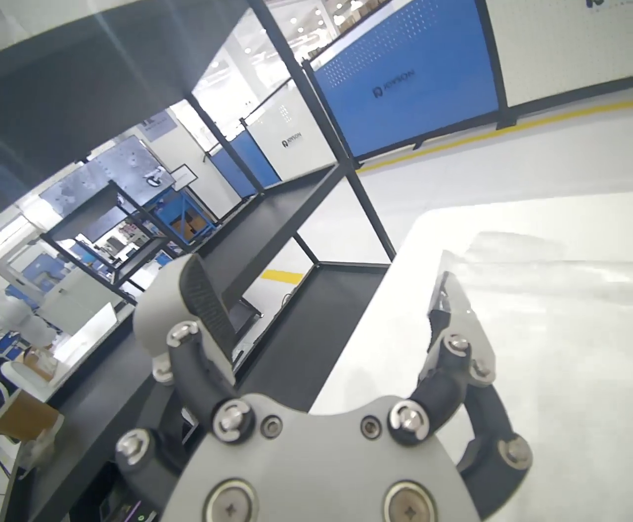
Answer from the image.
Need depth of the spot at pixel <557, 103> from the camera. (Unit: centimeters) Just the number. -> 139.9
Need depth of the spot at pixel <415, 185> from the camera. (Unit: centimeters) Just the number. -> 175.2
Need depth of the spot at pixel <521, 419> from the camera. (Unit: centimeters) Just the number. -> 16.4
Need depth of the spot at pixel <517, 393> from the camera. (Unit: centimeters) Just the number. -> 17.7
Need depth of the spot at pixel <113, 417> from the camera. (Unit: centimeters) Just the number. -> 25.4
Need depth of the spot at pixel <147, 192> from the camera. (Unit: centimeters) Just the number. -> 315.9
